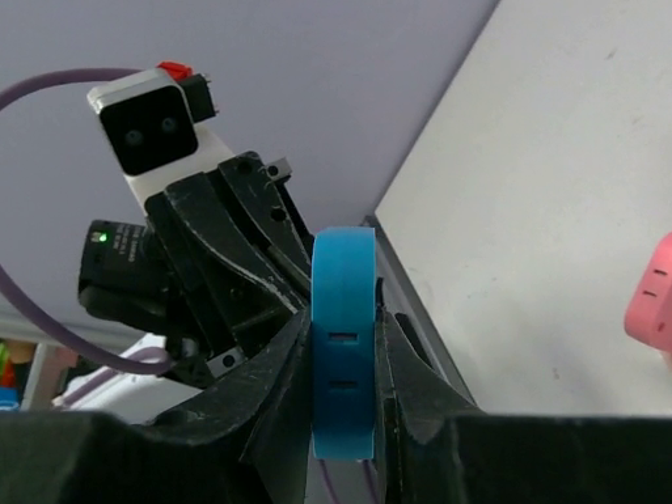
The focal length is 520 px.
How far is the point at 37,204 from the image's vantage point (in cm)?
63.7

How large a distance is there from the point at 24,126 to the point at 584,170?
1.909 feet

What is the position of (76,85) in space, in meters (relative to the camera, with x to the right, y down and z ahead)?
(-0.279, -0.179, 0.569)

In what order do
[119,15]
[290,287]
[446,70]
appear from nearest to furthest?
[290,287] < [119,15] < [446,70]

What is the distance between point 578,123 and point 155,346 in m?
0.408

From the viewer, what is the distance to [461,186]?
584 mm

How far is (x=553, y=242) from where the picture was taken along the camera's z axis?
441 millimetres

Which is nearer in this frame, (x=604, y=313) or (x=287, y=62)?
(x=604, y=313)

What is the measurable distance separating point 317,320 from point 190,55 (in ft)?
1.768

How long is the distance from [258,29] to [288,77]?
64mm

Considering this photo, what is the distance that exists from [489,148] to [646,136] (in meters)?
0.187

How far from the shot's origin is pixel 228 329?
0.809ft

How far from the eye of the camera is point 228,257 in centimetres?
22.8

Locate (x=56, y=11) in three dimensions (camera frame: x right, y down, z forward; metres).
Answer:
(-0.283, -0.245, 0.537)

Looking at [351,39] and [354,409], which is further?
[351,39]

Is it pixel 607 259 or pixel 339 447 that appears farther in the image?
pixel 607 259

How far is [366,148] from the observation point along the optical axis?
2.292 ft

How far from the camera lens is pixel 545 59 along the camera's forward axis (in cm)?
51.4

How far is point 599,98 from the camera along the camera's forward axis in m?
0.438

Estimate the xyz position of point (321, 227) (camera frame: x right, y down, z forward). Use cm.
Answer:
(-2.0, -3.6, 75.6)

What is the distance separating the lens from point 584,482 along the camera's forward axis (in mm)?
30

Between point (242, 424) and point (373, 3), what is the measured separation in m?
0.611

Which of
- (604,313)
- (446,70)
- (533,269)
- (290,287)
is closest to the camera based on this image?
(290,287)
